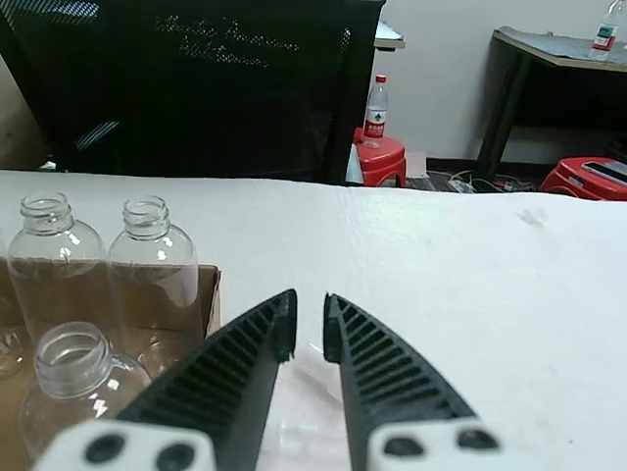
Which is the far one, the dark chair at (196, 88) or point (40, 228)?
The dark chair at (196, 88)

Guess how far point (487, 123) is from the lens. Report lengths in mm.
2260 mm

Determine the additional camera distance of point (416, 154) over point (341, 229). Report lengths in mm.
1929 mm

what depth is point (423, 171) at
Report lengths in mm.
2283 mm

Between point (587, 270) and point (326, 70), which is at greater depth?
Point (326, 70)

distance point (423, 171) and the dark chair at (196, 88)
Report lengths in mm.
1841 mm

